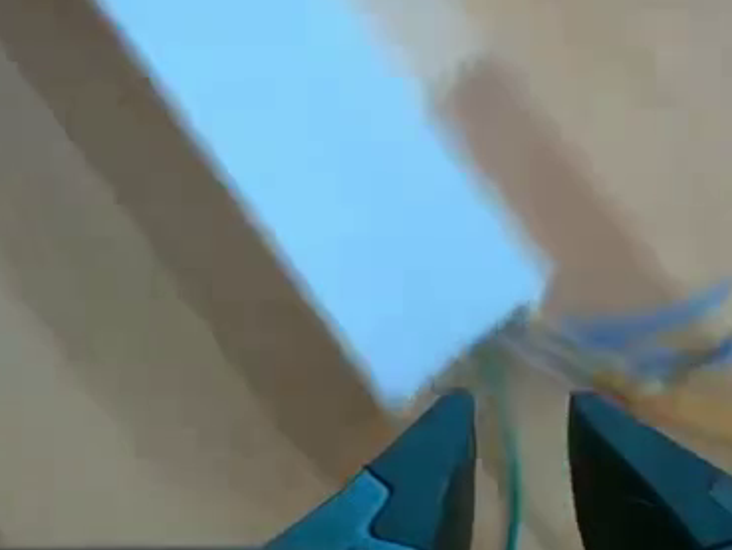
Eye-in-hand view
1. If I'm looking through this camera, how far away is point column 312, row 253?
15 cm
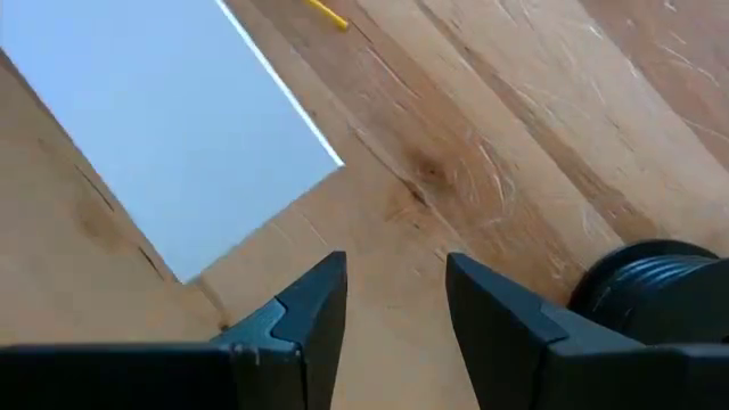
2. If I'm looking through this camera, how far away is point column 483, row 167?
13 cm
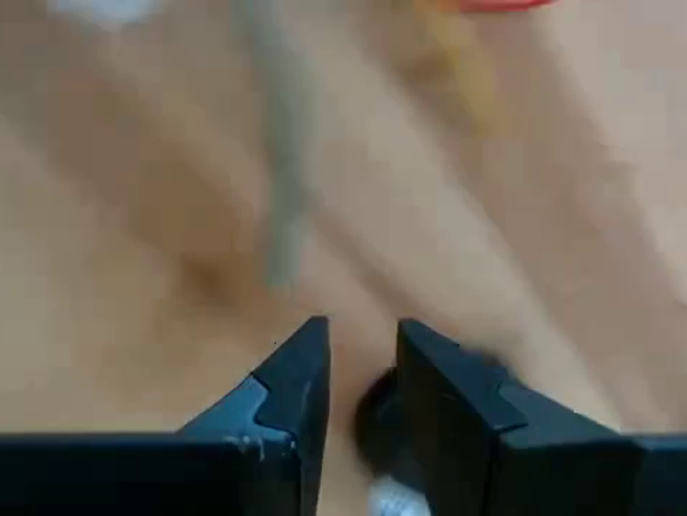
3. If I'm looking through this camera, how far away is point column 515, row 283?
16 cm
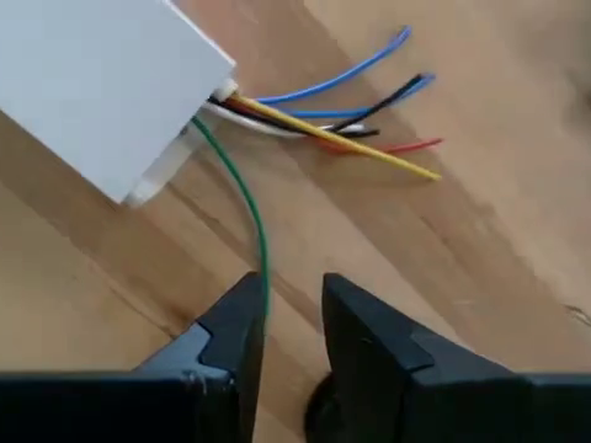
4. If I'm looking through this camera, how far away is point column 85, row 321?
16 cm
